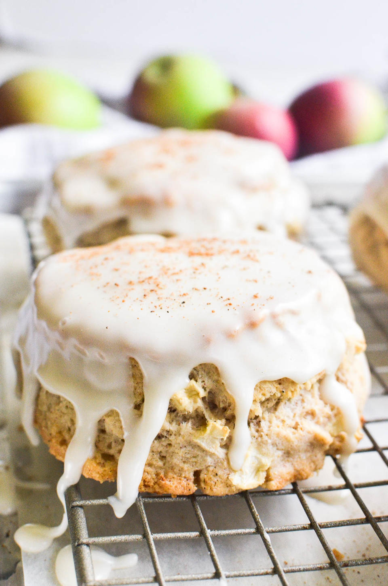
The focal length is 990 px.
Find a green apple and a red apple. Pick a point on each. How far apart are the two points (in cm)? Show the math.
Green apple: at (180, 91), depth ≈ 62.6 cm
Red apple: at (260, 123), depth ≈ 59.2 cm
Difference across the image ≈ 5.5 cm
Depth difference = 62.6 − 59.2 = 3.4 cm
Straight-line distance = √(difference across the image² + depth difference²) = √(5.5² + 3.4²) = 6.5 cm
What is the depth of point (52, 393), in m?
0.358
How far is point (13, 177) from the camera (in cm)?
55.6
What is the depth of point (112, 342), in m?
0.340
